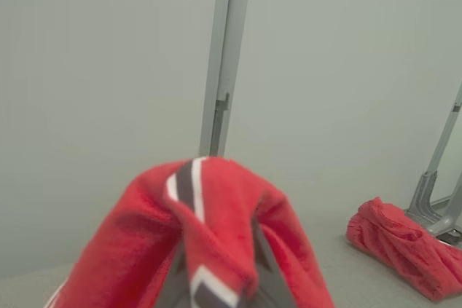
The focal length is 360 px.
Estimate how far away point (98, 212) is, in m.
0.68
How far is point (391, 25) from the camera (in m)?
0.90
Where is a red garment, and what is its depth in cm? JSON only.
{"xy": [441, 269], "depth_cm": 41.1}
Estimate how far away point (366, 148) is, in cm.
109.0
